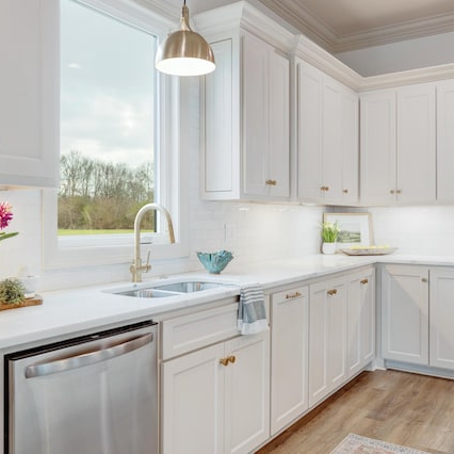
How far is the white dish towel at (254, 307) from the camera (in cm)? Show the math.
Endpoints: (249, 286), (253, 334)
Physical size ≈ 23.5 cm
Size in pixels = √((253 − 249)² + (334 − 286)²) = 48 px
Focal length ≈ 500 px
Distance from the camera = focal length × physical size ÷ size in pixels = 500 × 23.5 ÷ 48 = 244.8 cm
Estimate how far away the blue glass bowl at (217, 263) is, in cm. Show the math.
Endpoints: (197, 258), (233, 255)
Physical size ≈ 22.0 cm
Size in pixels = √((233 − 197)² + (258 − 255)²) = 36 px
Distance from the camera = focal length × physical size ÷ size in pixels = 500 × 22.0 ÷ 36 = 305.6 cm
